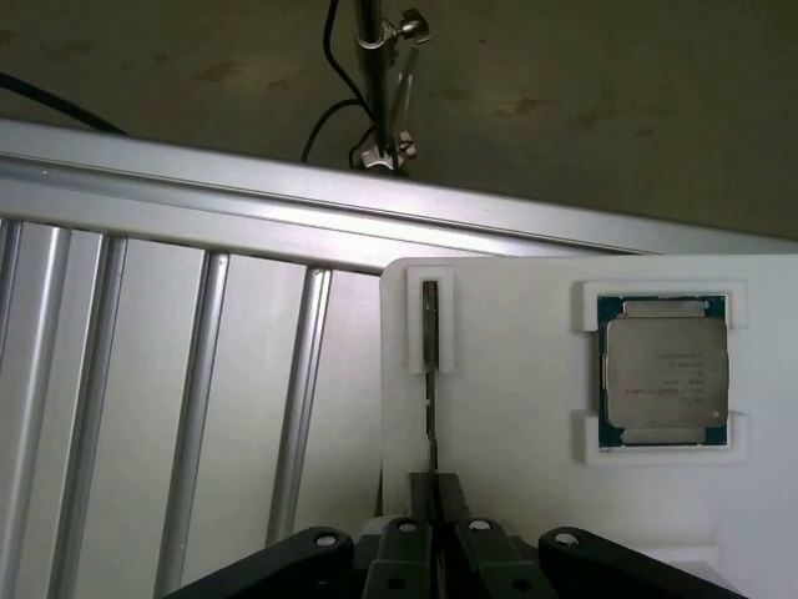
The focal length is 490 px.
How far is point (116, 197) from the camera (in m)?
0.188
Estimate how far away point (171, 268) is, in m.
0.188
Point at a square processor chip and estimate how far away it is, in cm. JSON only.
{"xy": [663, 393], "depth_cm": 16.7}
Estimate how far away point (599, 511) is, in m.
0.179
